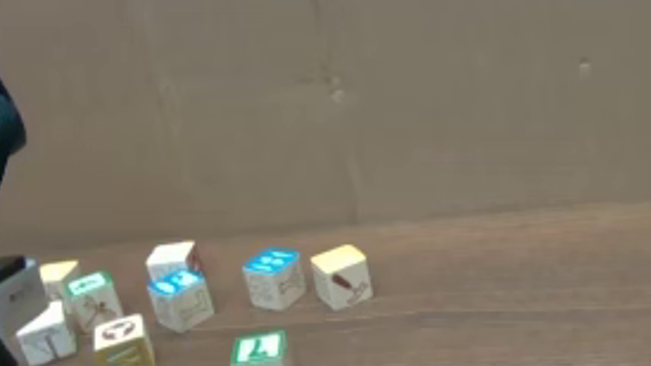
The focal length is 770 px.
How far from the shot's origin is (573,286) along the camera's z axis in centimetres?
49.0

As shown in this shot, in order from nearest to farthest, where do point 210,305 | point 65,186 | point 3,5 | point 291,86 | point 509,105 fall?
point 210,305, point 509,105, point 291,86, point 3,5, point 65,186

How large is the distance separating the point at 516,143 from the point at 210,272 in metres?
0.263

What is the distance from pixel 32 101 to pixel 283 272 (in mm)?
304

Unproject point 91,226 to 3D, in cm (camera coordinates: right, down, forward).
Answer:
(-21.2, 4.2, 73.5)

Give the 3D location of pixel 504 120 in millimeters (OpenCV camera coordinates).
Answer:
(141, -49, 597)

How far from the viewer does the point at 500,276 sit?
523mm

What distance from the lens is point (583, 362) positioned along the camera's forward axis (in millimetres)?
413

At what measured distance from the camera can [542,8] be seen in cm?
56.0

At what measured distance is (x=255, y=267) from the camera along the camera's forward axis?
0.541m

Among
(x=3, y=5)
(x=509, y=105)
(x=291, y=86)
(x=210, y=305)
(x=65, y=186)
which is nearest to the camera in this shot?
(x=210, y=305)

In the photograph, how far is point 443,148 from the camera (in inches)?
24.31

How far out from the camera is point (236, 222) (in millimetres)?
692

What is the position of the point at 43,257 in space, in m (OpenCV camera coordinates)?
(-0.253, 0.070, 0.730)

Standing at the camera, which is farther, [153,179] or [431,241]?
[153,179]

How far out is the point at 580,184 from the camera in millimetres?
600

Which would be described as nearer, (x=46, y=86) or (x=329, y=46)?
(x=329, y=46)

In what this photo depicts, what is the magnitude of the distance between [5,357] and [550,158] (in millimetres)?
429

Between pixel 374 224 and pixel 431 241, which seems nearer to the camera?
pixel 431 241

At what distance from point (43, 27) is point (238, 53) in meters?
0.167

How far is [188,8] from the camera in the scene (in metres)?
0.628

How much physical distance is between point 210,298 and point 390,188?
6.79 inches

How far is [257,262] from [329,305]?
0.059 meters
